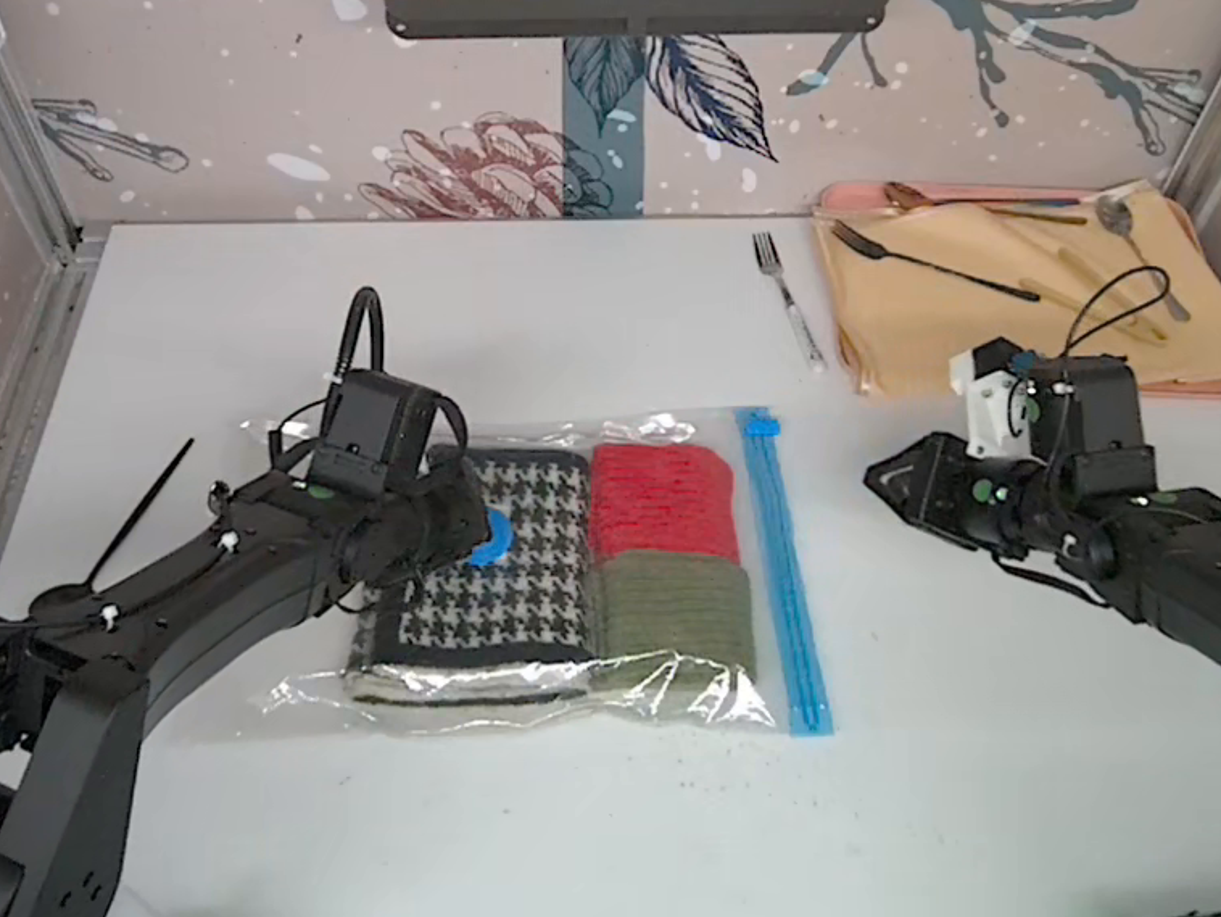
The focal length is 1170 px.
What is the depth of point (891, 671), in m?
0.912
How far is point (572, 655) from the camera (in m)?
0.884
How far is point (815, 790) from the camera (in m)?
0.855
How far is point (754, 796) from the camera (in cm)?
86.1
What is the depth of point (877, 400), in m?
1.069
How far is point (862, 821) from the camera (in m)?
0.846
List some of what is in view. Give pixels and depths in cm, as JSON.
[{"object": "white handled fork", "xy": [812, 355], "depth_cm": 111.4}, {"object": "black fork", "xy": [1007, 290], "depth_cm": 117.4}]
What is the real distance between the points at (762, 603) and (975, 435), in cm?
24.1
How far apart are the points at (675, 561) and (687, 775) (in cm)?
16.0
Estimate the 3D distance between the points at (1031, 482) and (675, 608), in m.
0.286
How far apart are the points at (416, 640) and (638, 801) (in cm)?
20.2
